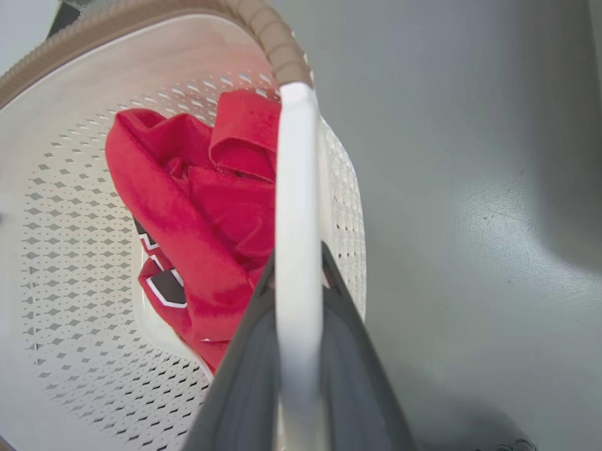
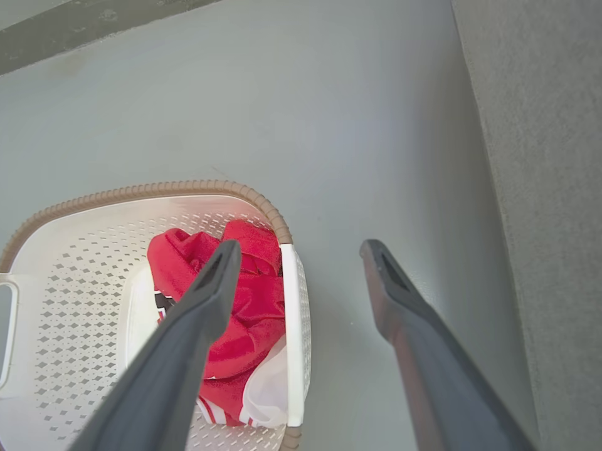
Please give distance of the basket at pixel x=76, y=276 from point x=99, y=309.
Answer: about 5.2 cm
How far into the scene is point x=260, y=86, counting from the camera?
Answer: about 42.2 cm
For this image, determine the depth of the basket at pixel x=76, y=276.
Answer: about 32.9 cm
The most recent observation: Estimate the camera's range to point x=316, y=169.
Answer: about 37.4 cm
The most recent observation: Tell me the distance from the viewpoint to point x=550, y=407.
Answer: about 16.0 cm
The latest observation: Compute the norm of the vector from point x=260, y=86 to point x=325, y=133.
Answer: about 12.2 cm
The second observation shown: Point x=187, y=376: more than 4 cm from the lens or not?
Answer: yes
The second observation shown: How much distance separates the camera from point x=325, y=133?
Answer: about 38.3 cm
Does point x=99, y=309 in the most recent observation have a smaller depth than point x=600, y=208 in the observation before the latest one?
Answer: no
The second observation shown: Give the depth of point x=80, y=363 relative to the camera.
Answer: about 32.5 cm
